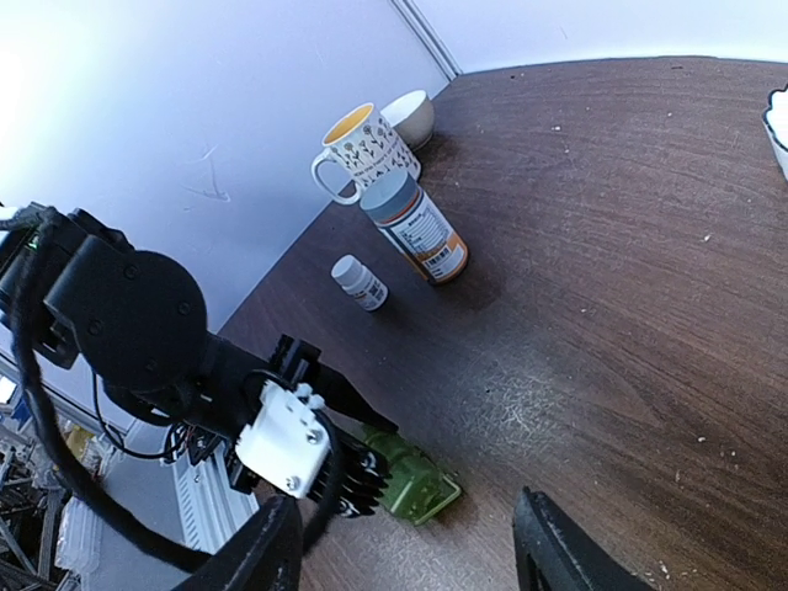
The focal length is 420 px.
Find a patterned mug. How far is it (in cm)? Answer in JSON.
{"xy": [362, 142], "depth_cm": 50.2}
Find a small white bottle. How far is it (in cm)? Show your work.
Position in the image: (353, 277)
Edges: (338, 263), (382, 303)
Size in the image = sqrt((382 - 338)^2 + (303 - 263)^2) = 59 px
Real size ≈ 6.3 cm
Depth = focal length * real size / size in the image = 420 * 6.3 / 59 = 44.8 cm
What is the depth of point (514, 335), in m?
0.315
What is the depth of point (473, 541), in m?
0.231
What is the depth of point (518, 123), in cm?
50.5
